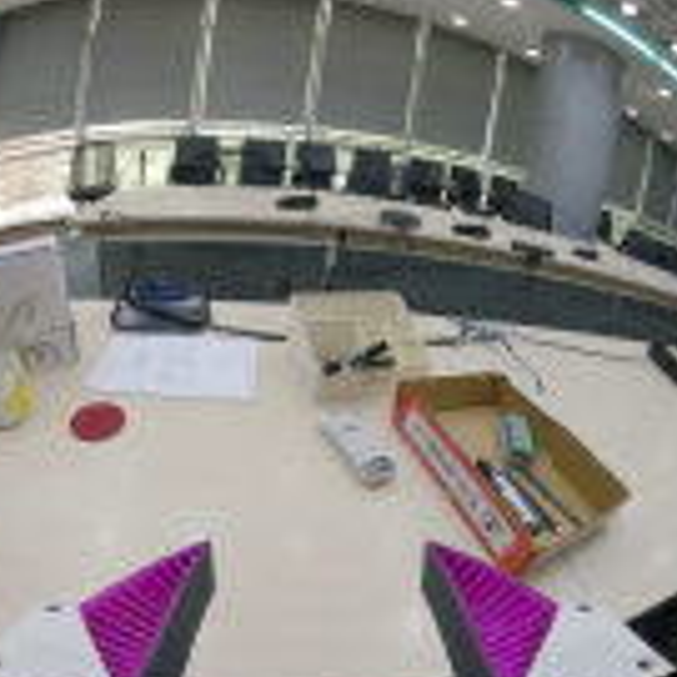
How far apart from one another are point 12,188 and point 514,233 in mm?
5235

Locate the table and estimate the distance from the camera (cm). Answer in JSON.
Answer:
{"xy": [238, 503], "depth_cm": 49.3}

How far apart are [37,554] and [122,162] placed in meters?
5.08

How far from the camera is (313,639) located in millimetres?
348

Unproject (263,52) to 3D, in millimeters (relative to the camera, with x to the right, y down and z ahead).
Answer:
(-836, -3406, 4286)

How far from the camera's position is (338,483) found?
550 mm

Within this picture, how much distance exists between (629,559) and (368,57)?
572.5cm

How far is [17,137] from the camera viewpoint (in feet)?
11.92

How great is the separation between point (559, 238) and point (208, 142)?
3.64m

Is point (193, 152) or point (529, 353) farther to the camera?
point (193, 152)

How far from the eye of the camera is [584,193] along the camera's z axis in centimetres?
389.8

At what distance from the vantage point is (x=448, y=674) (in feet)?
1.05

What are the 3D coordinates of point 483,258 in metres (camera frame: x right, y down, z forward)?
(0.728, -0.414, 2.098)

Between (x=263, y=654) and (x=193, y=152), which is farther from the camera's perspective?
(x=193, y=152)

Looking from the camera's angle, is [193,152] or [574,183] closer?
[574,183]

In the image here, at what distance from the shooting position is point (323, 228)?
77.15 inches

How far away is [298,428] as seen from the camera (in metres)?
0.64

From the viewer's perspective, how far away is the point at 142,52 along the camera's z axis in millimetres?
3783
